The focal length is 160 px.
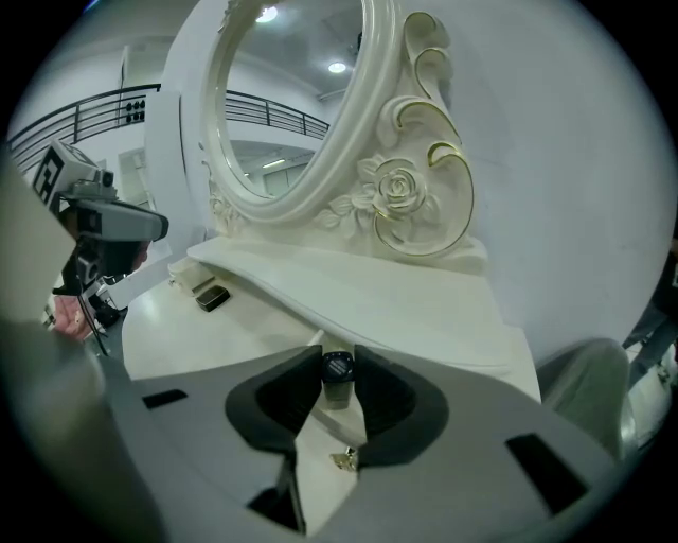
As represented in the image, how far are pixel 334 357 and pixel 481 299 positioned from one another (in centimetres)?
16.1

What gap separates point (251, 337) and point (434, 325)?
249mm

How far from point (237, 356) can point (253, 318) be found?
7.6 cm

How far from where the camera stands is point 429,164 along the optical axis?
5.61 inches

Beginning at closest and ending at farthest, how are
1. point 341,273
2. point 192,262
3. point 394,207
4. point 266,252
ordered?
point 394,207 < point 341,273 < point 266,252 < point 192,262

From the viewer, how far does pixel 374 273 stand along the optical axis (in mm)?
204

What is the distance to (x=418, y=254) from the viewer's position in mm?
192

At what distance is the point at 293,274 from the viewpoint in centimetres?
22.4

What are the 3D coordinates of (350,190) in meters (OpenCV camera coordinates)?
(0.016, -0.109, 0.206)

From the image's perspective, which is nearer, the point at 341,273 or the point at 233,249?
the point at 341,273

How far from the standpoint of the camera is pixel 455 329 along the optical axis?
116 millimetres

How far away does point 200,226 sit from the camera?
65.4cm

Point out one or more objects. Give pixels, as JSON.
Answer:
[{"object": "small dark-capped bottle", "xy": [336, 382]}]

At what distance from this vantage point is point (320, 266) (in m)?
0.235

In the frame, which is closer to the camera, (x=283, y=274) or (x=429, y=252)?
(x=429, y=252)

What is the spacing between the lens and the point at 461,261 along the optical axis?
0.168m

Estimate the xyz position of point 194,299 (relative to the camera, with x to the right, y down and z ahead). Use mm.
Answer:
(-373, 78, 328)

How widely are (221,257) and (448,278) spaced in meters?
0.425
